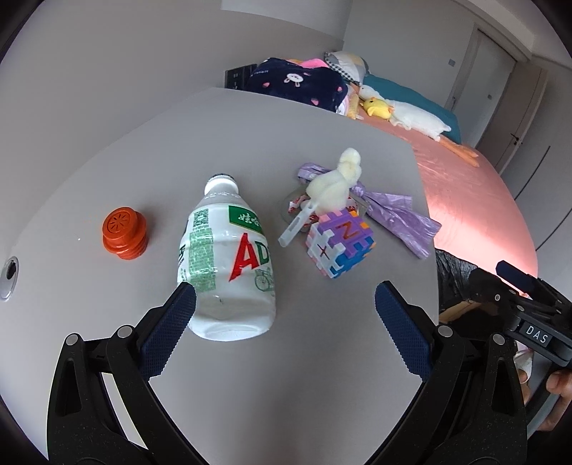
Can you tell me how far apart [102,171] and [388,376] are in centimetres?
39.2

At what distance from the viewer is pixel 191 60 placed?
330 mm

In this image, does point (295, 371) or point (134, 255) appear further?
point (134, 255)

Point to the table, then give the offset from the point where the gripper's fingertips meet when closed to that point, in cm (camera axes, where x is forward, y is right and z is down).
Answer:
(250, 136), offset (17.0, -5.3, -16.8)

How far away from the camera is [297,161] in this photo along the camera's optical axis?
276 millimetres

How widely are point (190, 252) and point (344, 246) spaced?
10.6cm

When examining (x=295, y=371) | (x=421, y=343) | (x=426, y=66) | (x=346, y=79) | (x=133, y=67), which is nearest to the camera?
(x=421, y=343)

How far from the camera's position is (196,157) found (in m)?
0.252

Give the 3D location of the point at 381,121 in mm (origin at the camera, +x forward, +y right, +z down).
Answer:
(1241, 626, -705)

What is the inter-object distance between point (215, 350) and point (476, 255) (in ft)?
3.949

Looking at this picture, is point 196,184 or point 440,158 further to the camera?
point 440,158

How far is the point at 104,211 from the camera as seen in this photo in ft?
0.585

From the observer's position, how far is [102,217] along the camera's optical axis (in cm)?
17.3

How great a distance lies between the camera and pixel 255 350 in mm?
133

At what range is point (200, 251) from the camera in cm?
13.6

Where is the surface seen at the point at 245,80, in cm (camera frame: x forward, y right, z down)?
(54.2, -12.5, -43.7)

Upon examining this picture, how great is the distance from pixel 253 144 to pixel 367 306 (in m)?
0.245

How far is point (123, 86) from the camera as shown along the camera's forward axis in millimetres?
221
